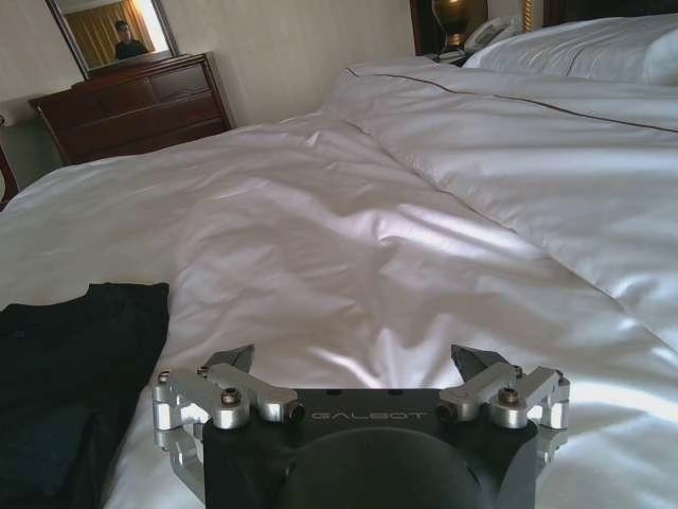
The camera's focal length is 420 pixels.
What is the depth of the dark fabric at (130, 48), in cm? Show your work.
Actual size ≈ 20.9 cm
Endpoints: (115, 51), (144, 46)
Size in the image = √((144 − 115)² + (51 − 46)²) = 29 px
Depth = focal length × actual size ÷ size in the image = 420 × 20.9 ÷ 29 = 302.7 cm
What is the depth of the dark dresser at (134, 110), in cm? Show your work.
Actual size ≈ 115.0 cm
Endpoints: (51, 133), (218, 88)
Size in the image = √((218 − 51)² + (133 − 88)²) = 173 px
Depth = focal length × actual size ÷ size in the image = 420 × 115.0 ÷ 173 = 279.2 cm
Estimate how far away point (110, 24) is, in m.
2.87
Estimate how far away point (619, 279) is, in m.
0.34
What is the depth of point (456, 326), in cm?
38.9
